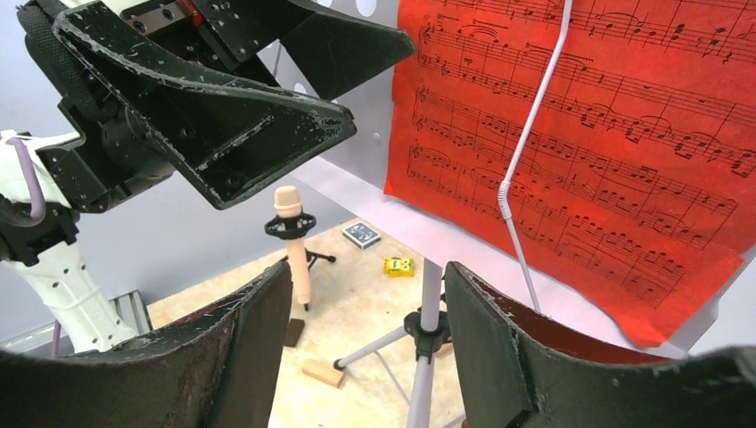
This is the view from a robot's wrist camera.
Operator: Along the gripper's pointing direction, would the stand seen at (426, 323) lie beyond a 50 mm advance? (yes/no)
Robot: Yes.
Operator: The stand seen at (426, 323) - right of the hand or not? (yes/no)
Robot: Yes.
